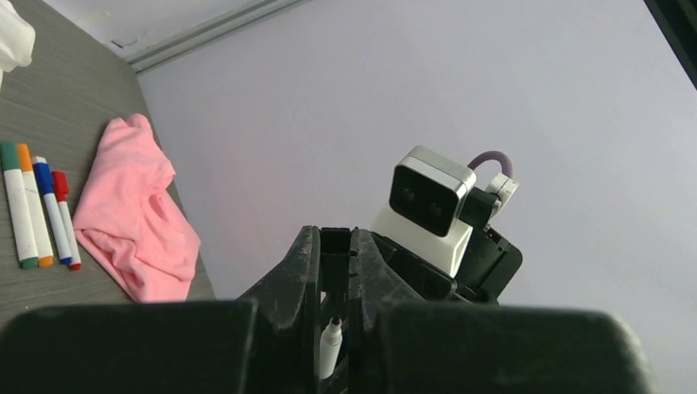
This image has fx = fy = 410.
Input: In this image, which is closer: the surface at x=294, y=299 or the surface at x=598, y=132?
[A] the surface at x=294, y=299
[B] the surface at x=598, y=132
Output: A
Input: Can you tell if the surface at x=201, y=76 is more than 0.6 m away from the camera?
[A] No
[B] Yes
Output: B
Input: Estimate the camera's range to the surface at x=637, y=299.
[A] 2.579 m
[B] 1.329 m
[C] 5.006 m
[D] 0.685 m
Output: D
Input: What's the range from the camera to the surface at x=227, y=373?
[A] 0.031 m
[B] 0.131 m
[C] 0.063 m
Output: A
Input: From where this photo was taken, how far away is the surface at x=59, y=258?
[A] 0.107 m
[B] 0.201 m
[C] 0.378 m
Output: C
